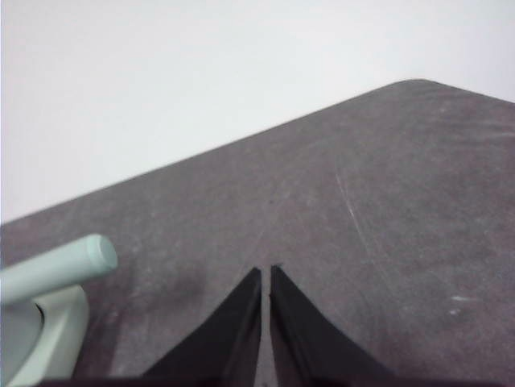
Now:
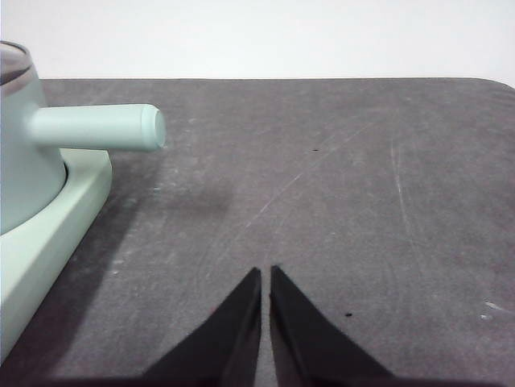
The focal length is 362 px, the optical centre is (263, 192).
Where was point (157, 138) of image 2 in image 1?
[107, 261]
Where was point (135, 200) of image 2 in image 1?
[117, 313]
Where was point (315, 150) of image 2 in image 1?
[271, 202]
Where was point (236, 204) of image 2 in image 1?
[210, 283]
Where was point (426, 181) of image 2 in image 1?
[373, 197]
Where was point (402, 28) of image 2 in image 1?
[314, 65]
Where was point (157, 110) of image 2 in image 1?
[100, 238]
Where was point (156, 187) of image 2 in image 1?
[134, 293]
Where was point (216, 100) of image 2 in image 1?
[172, 185]
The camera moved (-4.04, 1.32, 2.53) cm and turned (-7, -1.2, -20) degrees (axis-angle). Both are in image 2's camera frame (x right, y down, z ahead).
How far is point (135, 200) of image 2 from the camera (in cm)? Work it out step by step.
Same point in image 1: (117, 313)
Lens distortion: small
Corrected for the turn = (117, 313) rotated by (7, 1.2, 20) degrees = (105, 212)
Disparity in x = 105 − 135 = -30 px
Pixels from centre = 105 − 263 = -158 px
Depth = (focal length × move right − pixels from centre × move ahead) / disparity = (362 × (-4.04) − (-158) × 2.53) / (-30) = (-1462.48 − (-399.74)) / (-30) = -1062.74 / (-30) = 35.4 cm
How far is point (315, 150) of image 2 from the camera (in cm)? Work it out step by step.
Same point in image 1: (271, 202)
Lens distortion: small
Corrected for the turn = (271, 202) rotated by (7, 1.2, 20) degrees = (282, 162)
Disparity in x = 282 − 315 = -33 px
Pixels from centre = 282 − 263 = 19 px
Depth = (focal length × move right − pixels from centre × move ahead) / disparity = (362 × (-4.04) − 19 × 2.53) / (-33) = (-1462.48 − 48.07) / (-33) = -1510.55 / (-33) = 45.8 cm
